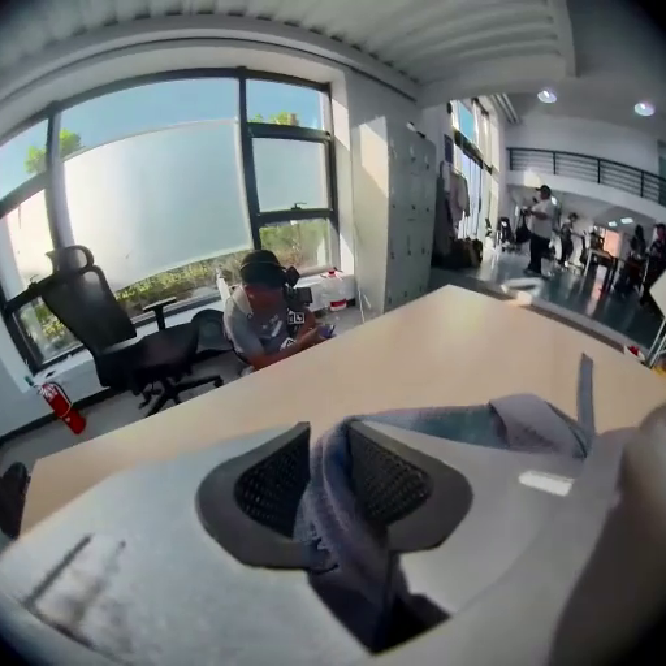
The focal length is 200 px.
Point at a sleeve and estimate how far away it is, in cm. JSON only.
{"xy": [239, 332], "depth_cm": 91.4}
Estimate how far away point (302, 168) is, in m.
1.563
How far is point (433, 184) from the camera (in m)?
1.557
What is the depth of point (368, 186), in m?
1.472
